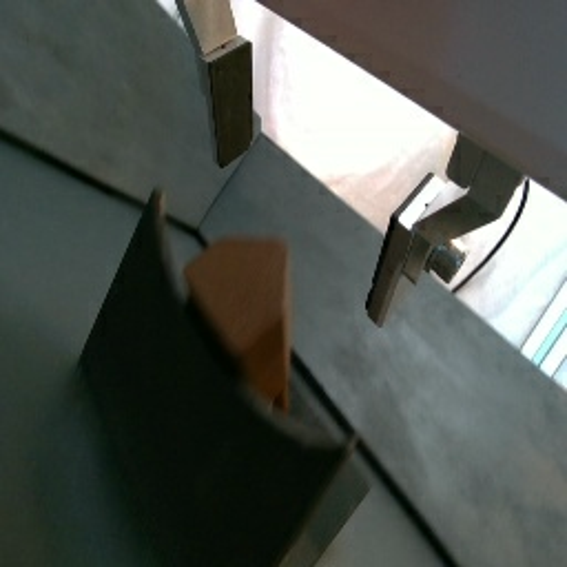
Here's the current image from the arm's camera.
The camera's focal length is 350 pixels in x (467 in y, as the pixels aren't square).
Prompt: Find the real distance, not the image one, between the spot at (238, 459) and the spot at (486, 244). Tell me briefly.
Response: roughly 0.510 meters

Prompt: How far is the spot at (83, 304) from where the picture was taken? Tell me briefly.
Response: 0.204 meters, roughly.

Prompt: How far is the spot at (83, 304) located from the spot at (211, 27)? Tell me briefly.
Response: Estimated: 0.144 meters.

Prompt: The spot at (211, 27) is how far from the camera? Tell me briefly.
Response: 0.125 meters.

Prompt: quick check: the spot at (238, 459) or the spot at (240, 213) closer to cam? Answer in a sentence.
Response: The spot at (238, 459) is closest.

